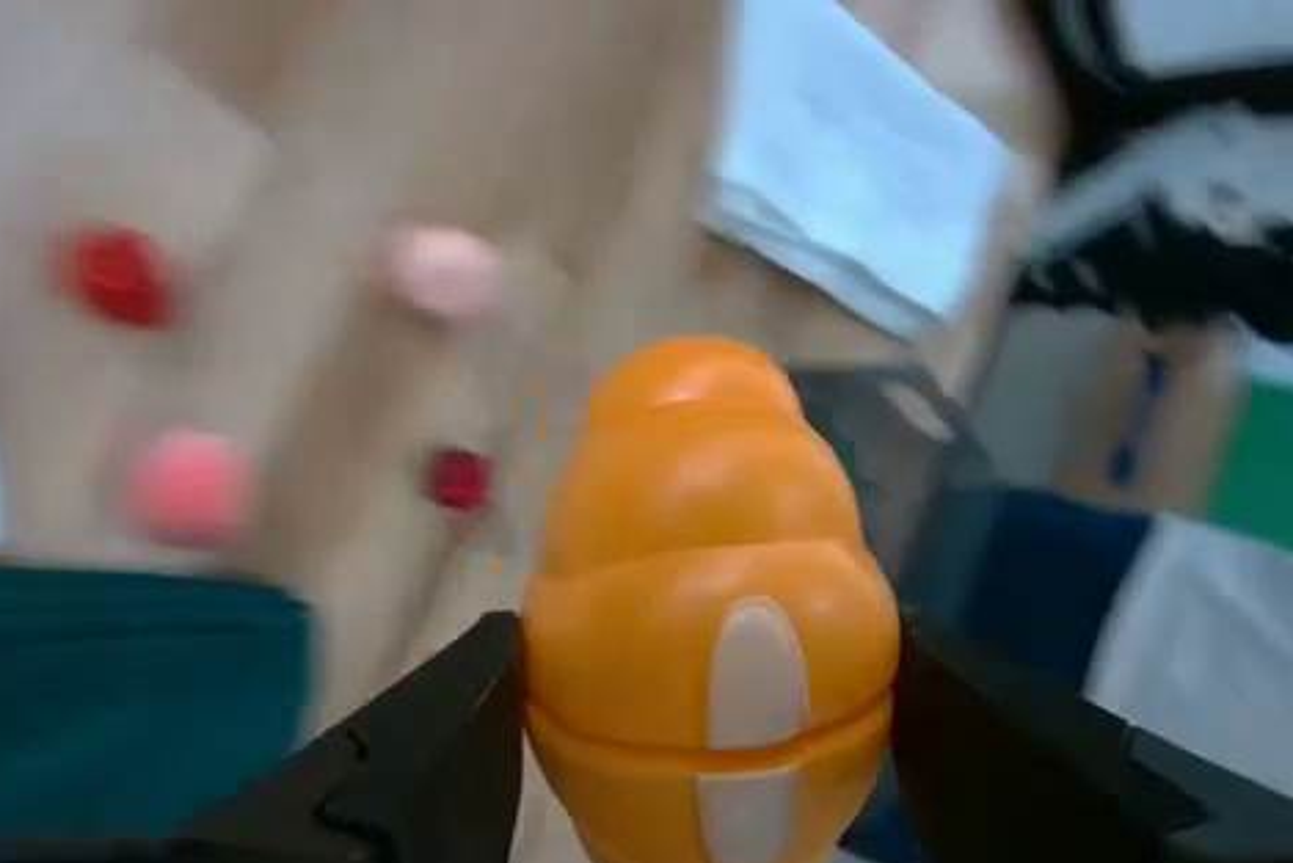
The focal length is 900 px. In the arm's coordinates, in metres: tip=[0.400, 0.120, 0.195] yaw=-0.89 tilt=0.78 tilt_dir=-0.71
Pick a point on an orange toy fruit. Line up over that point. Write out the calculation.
Orange toy fruit: pixel (709, 610)
Going straight down, the gripper lands at: (722, 660)
Gap right in the image ~ -0.016 m
Gap up in the image ~ 0.014 m
Image right, in the arm's axes = (cos(yaw), sin(yaw)) = (cos(-0.89), sin(-0.89)) = (0.629, -0.777)
Image up, in the arm's axes = (-sin(yaw), cos(yaw)) = (0.777, 0.629)
Move = gap right * image right + gap up * image up = -0.016 * (0.629, -0.777) + 0.014 * (0.777, 0.629) = (0.001, 0.021) m
Target = tip + move = (0.400, 0.120) + (0.001, 0.021) = (0.401, 0.141) m
Length of the move = sqrt(0.001**2 + 0.021**2) = 0.021 m
Lined up already (within 0.02 m)? 0.021 >= 0.02, so no
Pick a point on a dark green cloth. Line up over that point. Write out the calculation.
Dark green cloth: pixel (48, 701)
Going straight down, the gripper lands at: (722, 660)
Gap right in the image ~ -0.039 m
Gap up in the image ~ -0.060 m
Image right, in the arm's axes = (cos(yaw), sin(yaw)) = (cos(-0.89), sin(-0.89)) = (0.629, -0.777)
Image up, in the arm's axes = (-sin(yaw), cos(yaw)) = (0.777, 0.629)
Move = gap right * image right + gap up * image up = -0.039 * (0.629, -0.777) + (-0.060) * (0.777, 0.629) = (-0.071, -0.007) m
Target = tip + move = (0.400, 0.120) + (-0.071, -0.007) = (0.329, 0.113) m
Length of the move = sqrt((-0.071)**2 + (-0.007)**2) = 0.071 m
Lined up already (within 0.02 m)? 0.071 >= 0.02, so no
